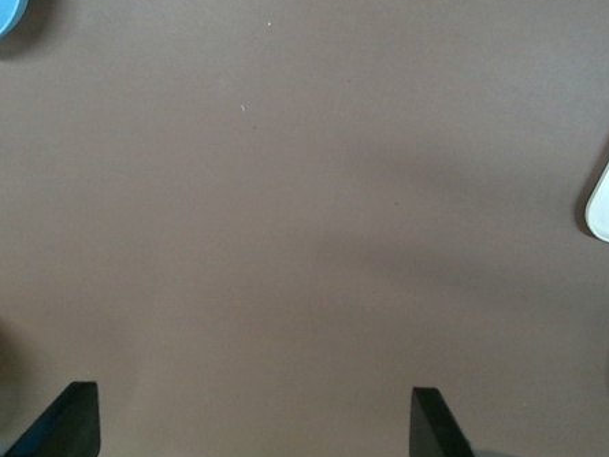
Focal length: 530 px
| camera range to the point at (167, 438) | 653 millimeters. |
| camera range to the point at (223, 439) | 655 millimeters. |
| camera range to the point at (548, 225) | 582 millimeters. |
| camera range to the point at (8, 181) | 554 millimeters. |
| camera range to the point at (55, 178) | 554 millimeters. |
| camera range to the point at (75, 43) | 515 millimeters. |
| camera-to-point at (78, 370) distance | 623 millimeters. |
